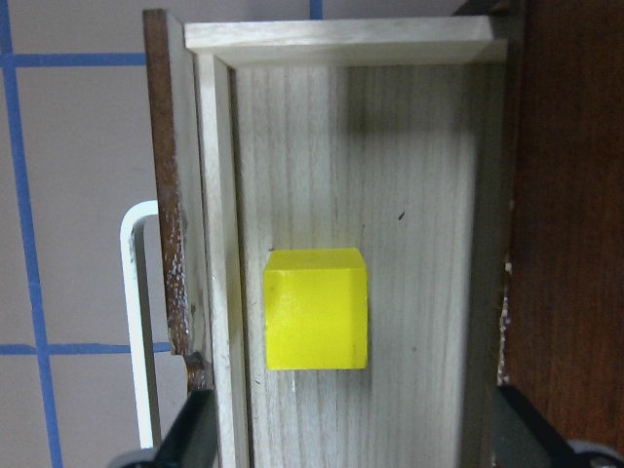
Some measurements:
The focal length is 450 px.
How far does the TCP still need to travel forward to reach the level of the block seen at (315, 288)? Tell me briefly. 57 mm along the approach axis.
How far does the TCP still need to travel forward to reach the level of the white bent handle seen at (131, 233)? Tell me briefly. 71 mm along the approach axis.
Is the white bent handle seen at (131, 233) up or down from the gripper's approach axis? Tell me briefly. Shift up.
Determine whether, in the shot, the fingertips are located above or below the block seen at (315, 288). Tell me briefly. In the shot, the fingertips are below the block seen at (315, 288).
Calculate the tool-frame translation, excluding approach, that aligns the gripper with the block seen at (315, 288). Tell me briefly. Shift 13 mm to the left and 26 mm up.
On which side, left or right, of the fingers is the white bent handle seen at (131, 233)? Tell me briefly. My answer: left.
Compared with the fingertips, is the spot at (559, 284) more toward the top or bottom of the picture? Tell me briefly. The spot at (559, 284) is nearer the top of the picture than the fingertips.
